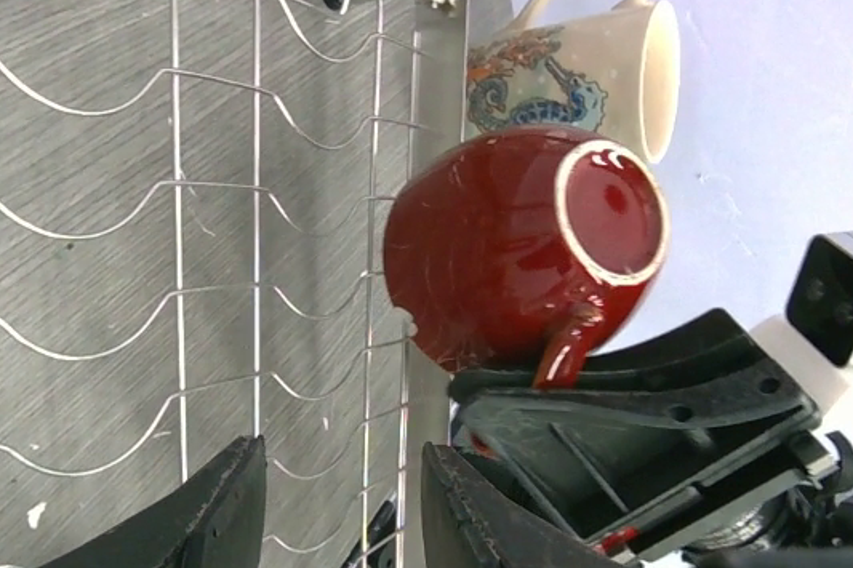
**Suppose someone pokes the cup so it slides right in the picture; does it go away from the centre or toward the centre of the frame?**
away from the centre

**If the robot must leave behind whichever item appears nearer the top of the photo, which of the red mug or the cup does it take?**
the red mug

